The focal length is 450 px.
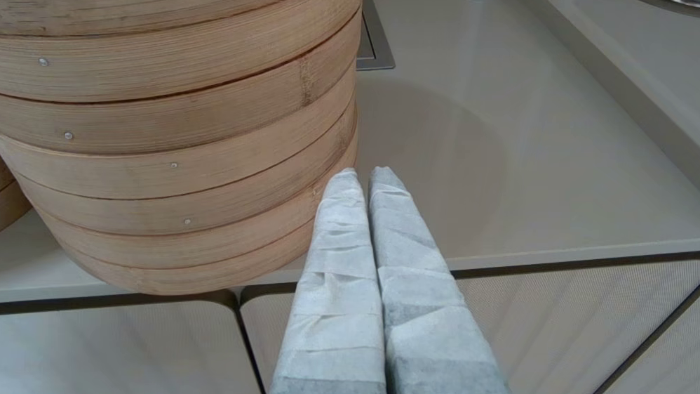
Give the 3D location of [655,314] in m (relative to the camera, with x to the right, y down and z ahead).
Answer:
(0.280, 0.108, 0.429)

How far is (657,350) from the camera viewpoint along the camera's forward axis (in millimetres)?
477

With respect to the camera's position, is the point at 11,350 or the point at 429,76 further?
the point at 429,76

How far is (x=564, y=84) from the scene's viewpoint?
51.5 centimetres

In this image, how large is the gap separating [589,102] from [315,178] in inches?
13.52

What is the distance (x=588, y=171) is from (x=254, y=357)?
347 millimetres

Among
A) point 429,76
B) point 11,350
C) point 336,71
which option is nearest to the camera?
point 336,71

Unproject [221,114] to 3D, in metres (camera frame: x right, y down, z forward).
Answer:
(-0.066, -0.042, 0.228)

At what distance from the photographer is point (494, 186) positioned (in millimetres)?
405

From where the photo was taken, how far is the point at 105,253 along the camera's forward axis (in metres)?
0.296

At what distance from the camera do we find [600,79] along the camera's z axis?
1.682ft

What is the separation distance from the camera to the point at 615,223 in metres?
0.377

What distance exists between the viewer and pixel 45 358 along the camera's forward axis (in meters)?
0.384

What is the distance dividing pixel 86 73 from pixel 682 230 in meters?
0.429

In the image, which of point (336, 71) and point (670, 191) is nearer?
point (336, 71)

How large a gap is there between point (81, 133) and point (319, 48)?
0.129 meters

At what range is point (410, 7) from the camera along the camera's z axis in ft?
2.171

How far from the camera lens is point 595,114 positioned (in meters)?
0.475

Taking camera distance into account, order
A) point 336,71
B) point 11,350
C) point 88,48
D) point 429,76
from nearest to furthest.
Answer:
1. point 88,48
2. point 336,71
3. point 11,350
4. point 429,76

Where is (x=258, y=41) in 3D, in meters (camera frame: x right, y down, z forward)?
(-0.044, -0.074, 0.214)

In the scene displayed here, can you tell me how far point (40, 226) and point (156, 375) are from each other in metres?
0.172

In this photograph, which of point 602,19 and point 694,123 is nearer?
point 694,123

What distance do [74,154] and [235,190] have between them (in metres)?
0.087
